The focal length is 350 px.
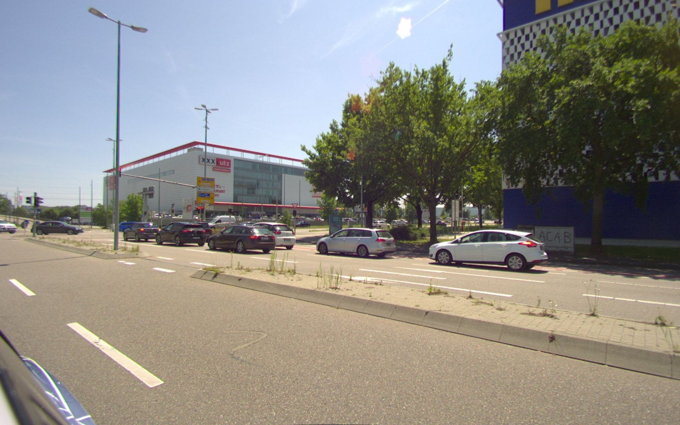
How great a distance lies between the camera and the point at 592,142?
19.9m

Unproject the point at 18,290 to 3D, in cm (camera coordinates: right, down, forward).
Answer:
(-669, 164, 748)

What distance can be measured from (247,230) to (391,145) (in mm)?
11714

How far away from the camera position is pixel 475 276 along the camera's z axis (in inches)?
426

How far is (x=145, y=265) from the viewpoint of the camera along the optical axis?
11.7 meters

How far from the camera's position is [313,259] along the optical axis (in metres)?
15.4

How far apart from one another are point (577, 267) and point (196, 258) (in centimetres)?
1578

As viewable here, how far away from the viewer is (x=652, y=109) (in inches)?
587

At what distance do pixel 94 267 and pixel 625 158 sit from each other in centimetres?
2786

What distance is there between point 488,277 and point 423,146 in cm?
1435

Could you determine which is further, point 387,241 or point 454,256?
point 387,241

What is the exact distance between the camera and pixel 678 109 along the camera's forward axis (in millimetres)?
16924

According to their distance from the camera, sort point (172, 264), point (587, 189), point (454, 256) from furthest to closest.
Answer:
point (587, 189), point (454, 256), point (172, 264)

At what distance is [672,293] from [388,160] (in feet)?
62.5

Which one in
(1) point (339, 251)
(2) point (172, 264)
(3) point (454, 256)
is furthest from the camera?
(1) point (339, 251)

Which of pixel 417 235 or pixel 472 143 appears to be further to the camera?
pixel 417 235

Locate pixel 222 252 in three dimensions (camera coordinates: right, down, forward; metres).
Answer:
(-5.92, 2.11, 18.60)

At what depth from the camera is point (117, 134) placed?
15.7 m

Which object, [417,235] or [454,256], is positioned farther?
[417,235]

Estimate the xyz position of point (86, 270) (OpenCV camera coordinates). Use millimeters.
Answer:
(-7403, 1723, 10564)

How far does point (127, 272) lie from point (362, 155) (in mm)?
18078

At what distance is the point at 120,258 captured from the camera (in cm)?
1356

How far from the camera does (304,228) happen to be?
214 feet
